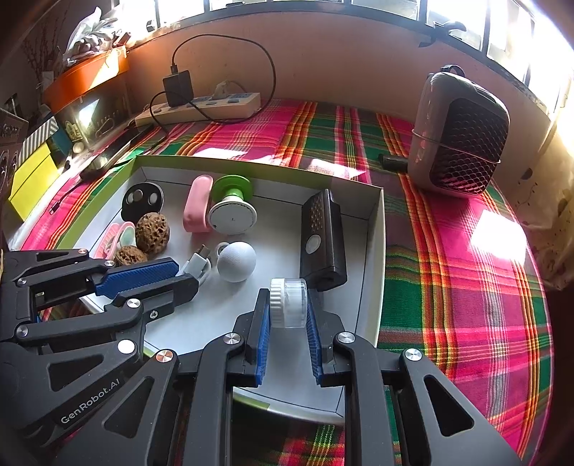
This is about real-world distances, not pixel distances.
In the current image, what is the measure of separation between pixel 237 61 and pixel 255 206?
37.0cm

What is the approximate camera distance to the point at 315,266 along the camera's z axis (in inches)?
4.72

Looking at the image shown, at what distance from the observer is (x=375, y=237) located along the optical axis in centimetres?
13.6

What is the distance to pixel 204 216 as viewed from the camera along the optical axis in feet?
0.489

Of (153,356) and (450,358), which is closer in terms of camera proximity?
(153,356)

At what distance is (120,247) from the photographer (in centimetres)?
14.2

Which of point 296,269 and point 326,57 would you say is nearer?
point 296,269

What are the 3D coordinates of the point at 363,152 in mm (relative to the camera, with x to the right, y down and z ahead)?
(96, -108, 246)

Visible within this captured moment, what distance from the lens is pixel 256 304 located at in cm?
10.3

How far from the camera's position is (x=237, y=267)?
4.98 inches

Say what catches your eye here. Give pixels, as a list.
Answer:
- grey mesh-fronted heater (462,140)

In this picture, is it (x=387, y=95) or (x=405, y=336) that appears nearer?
(x=405, y=336)

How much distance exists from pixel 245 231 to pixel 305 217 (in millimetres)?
47

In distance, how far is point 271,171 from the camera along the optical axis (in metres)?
0.162

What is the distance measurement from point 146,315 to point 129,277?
0.106 ft

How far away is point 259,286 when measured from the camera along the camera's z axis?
13.8cm

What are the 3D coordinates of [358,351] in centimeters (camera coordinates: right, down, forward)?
(2.6, 4.0, 6.9)

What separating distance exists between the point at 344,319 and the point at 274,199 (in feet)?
0.360
